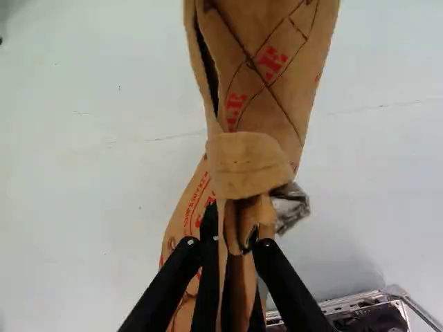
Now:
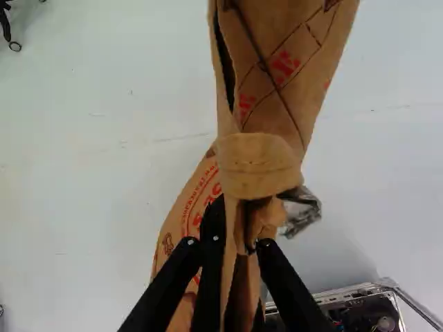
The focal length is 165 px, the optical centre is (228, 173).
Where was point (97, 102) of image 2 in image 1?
[83, 99]
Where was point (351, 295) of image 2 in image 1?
[357, 304]
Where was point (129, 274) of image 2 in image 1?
[122, 283]
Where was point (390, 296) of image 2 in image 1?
[398, 305]
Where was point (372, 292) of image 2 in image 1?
[379, 301]
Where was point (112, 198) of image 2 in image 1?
[101, 203]
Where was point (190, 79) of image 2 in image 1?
[182, 73]
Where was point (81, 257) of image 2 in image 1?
[71, 265]
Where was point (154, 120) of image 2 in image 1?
[144, 118]
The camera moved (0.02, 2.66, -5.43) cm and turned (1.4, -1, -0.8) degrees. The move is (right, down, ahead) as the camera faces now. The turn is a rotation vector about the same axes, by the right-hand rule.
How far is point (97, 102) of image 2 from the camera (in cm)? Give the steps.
Same point in image 1: (83, 99)
Lens distortion: small
Corrected for the turn = (83, 99) rotated by (-1.4, 1, 0.8) degrees = (91, 103)
Shift in x = 91 - 97 = -6 px, too small to triangulate
Estimated depth ~ 93.8 cm
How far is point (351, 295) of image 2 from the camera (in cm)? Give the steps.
Same point in image 1: (357, 304)
Lens distortion: too large to triangulate
Estimated depth ~ 57.5 cm
